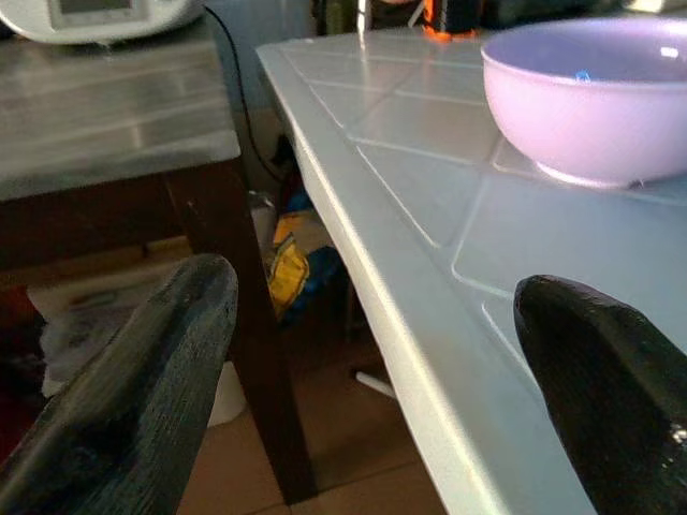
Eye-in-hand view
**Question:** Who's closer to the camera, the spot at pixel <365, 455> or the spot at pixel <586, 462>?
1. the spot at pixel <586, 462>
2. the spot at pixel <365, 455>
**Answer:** 1.

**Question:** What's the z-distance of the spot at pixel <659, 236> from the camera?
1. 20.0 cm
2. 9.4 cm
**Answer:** 1.

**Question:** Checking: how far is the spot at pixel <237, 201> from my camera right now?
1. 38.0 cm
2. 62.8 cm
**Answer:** 1.

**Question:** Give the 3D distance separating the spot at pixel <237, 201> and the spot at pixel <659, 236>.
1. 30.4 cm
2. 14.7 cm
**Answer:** 1.

